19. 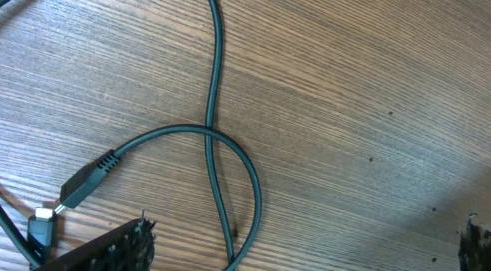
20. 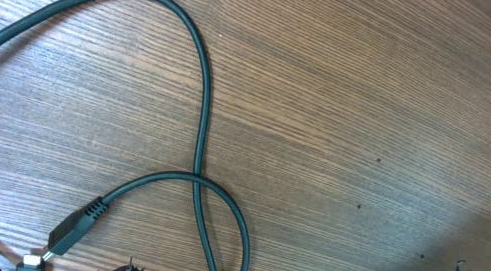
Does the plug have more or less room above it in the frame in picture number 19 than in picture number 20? Less.
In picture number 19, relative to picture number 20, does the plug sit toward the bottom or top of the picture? Top.
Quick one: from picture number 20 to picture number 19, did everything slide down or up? Up.
